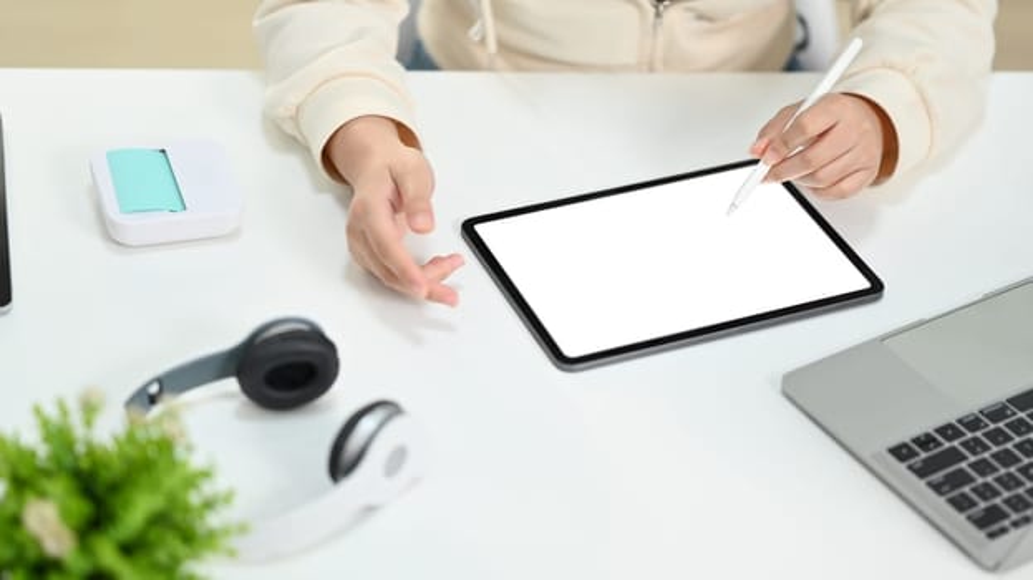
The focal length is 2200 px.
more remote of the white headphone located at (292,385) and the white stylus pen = white stylus pen
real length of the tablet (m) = 0.2
